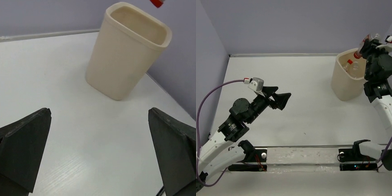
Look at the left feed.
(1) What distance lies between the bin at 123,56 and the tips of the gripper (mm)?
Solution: That's about 389 mm.
